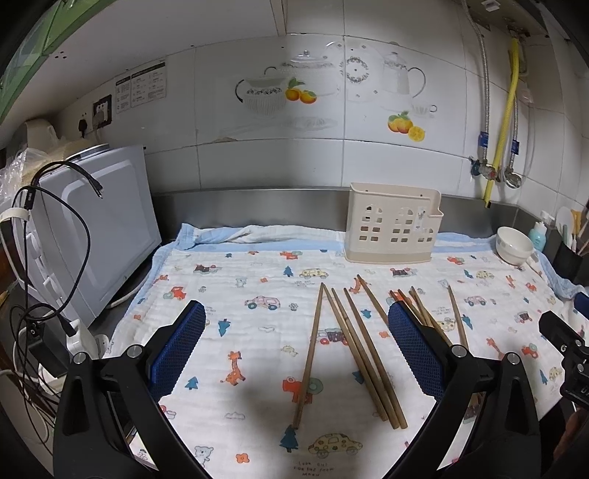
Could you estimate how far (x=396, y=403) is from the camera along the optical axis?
7.19 inches

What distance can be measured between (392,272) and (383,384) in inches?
9.16

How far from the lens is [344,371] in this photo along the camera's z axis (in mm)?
232

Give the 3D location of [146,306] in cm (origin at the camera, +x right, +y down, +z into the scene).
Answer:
(-24.7, 11.2, 30.1)

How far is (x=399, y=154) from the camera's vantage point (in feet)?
1.521

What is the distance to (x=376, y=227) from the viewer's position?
0.397 meters

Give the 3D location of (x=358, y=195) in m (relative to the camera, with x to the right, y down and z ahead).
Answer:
(0.105, -0.074, 0.372)

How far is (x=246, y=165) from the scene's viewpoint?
48.1cm

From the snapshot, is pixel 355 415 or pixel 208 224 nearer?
pixel 355 415

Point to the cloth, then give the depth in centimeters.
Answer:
[228, 294], 35.1 centimeters

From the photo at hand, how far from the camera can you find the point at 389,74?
1.229ft

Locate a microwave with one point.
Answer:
[92,228]

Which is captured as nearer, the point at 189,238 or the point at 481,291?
the point at 481,291

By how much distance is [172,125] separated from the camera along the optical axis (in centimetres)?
42.7

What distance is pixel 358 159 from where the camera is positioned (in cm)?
47.4

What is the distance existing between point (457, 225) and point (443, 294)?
11.55 inches

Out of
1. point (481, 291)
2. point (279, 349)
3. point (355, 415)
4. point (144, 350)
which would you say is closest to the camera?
point (144, 350)

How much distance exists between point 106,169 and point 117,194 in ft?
0.173

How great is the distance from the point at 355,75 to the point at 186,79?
0.375 m
